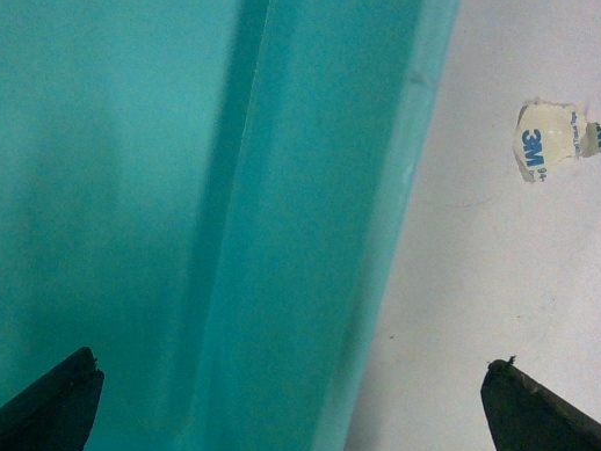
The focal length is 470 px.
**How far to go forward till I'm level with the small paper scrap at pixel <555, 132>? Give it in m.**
0.083 metres more.

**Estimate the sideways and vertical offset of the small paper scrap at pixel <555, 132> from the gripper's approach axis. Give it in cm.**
Move 9.3 centimetres to the right and 3.0 centimetres up.

